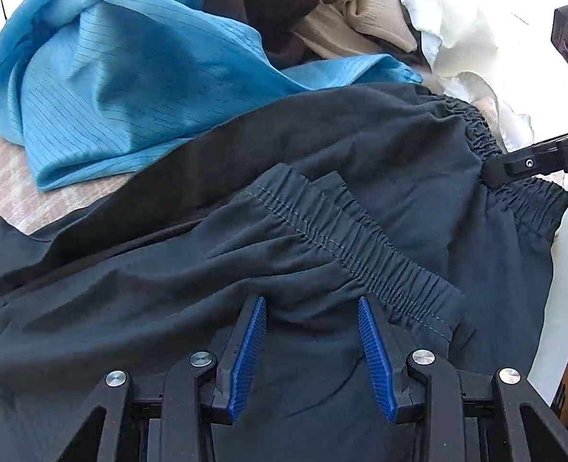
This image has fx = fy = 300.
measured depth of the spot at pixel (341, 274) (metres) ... 0.133
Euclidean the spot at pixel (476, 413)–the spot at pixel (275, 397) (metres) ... 0.086
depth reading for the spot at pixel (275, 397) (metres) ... 0.118
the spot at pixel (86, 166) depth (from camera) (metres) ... 0.169
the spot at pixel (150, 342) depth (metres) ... 0.120
